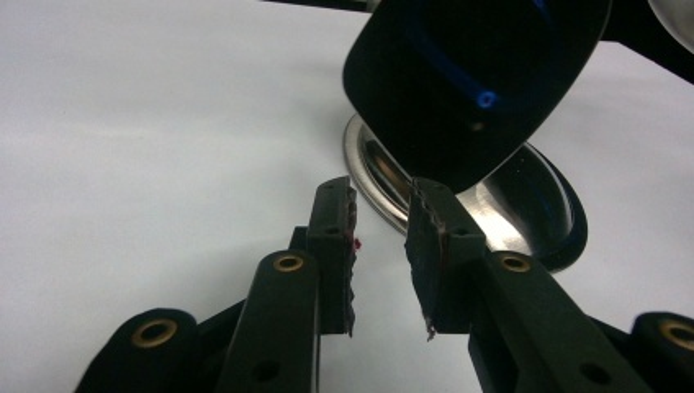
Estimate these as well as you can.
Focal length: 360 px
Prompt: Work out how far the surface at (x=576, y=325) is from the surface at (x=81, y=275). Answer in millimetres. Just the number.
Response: 138

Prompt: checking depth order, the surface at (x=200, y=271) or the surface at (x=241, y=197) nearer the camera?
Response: surface at (x=200, y=271)

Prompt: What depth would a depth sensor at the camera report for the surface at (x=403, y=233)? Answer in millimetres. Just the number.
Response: 165

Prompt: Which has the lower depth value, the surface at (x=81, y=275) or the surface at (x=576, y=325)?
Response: surface at (x=576, y=325)

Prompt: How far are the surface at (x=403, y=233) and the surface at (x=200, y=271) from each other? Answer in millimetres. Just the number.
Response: 88

